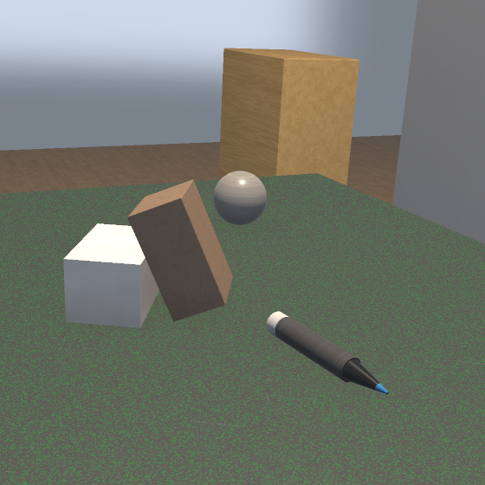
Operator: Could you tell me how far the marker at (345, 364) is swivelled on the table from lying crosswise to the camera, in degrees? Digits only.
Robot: 55
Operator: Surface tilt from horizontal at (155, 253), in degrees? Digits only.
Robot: 90
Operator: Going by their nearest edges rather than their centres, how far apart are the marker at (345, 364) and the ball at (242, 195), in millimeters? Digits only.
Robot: 258
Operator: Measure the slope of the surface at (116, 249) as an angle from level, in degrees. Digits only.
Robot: 0
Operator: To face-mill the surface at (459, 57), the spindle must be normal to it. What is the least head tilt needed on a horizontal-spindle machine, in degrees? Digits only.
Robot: 0
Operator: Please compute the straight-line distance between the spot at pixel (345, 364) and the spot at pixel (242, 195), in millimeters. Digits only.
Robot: 347
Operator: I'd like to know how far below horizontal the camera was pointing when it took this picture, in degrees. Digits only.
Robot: 19
